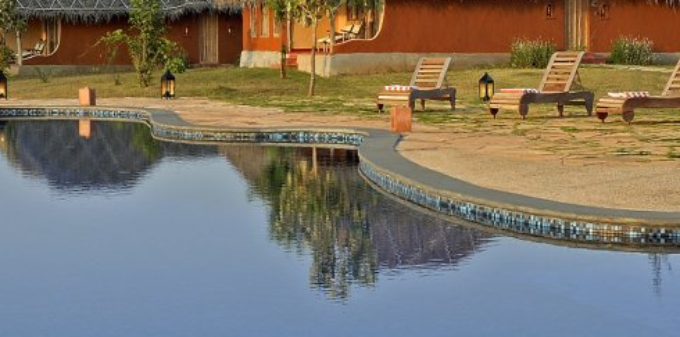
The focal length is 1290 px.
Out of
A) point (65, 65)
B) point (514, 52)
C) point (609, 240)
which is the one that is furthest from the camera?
point (65, 65)

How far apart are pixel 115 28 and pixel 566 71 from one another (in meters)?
27.0

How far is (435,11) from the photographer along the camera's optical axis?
3571 centimetres

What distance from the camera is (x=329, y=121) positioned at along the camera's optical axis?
2015 centimetres

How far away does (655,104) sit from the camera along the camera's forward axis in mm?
18289

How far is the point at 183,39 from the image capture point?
47.7 metres

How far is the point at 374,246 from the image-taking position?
31.3ft

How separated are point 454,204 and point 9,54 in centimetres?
3314

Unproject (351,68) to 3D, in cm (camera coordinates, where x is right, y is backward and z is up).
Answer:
(32, -3442, 268)

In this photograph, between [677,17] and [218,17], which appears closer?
[677,17]

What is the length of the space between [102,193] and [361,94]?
642 inches

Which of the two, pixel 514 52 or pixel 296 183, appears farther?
pixel 514 52

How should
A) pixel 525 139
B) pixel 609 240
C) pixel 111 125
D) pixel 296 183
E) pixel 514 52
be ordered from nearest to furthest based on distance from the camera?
pixel 609 240 → pixel 296 183 → pixel 525 139 → pixel 111 125 → pixel 514 52

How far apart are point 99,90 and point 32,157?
15.4 meters

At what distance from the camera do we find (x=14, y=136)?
19795mm

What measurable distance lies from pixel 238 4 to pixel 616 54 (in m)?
13.4

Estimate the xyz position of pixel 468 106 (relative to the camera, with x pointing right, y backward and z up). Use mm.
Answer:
(2398, -23948, 1165)

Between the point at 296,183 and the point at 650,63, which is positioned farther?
the point at 650,63

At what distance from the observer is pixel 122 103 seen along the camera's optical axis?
26303mm

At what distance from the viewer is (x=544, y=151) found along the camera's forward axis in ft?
47.3

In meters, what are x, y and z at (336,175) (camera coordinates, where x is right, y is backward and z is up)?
(-0.04, -13.95, -0.07)

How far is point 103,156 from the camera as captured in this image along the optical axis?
16597 mm

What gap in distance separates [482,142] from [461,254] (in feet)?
22.3
